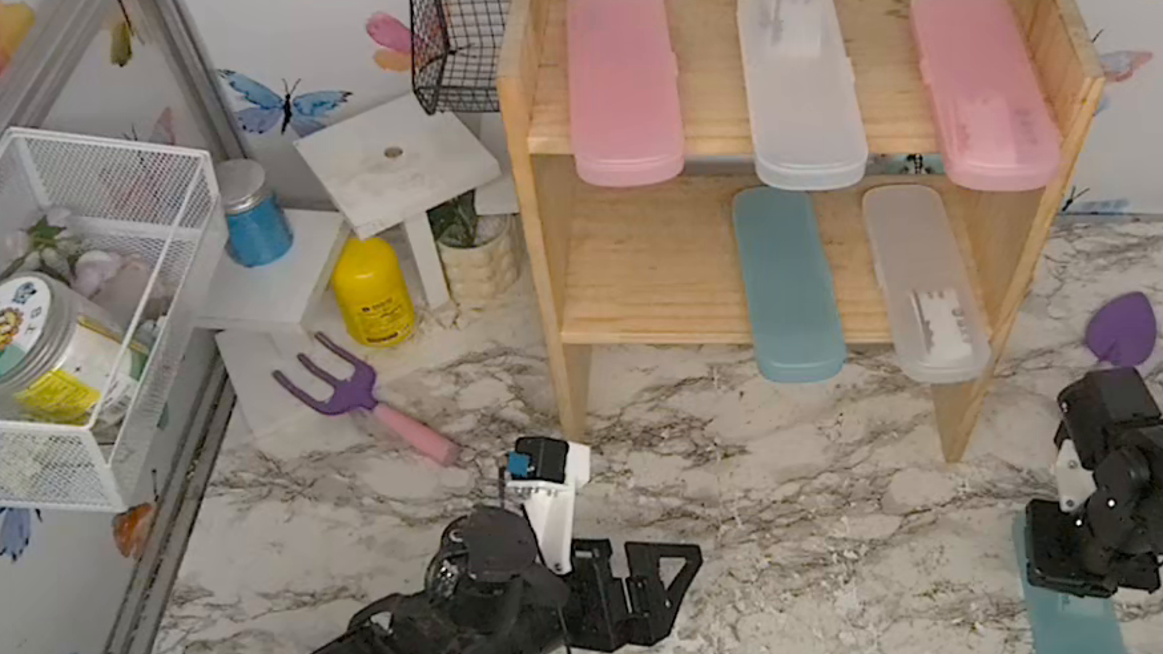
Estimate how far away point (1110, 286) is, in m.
1.19
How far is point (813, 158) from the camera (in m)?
0.66
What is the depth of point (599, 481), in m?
1.01
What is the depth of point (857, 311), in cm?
87.3
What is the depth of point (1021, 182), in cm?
65.6
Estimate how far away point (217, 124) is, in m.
1.12
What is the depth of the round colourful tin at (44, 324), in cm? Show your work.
Edges: (44, 273), (44, 374)
Real span ≈ 6.8 cm
Span in the image = 374 - 273 = 101 px
Focal length ≈ 1000 px
Depth = focal length * real span / span in the image = 1000 * 6.8 / 101 = 67.3 cm
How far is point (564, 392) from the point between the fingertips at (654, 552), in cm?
21.3
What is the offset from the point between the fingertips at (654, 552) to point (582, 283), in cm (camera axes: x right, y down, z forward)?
-6.9, -21.0, 12.8
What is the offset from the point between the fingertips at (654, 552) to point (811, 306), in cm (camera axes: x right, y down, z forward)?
13.3, -19.0, 11.1
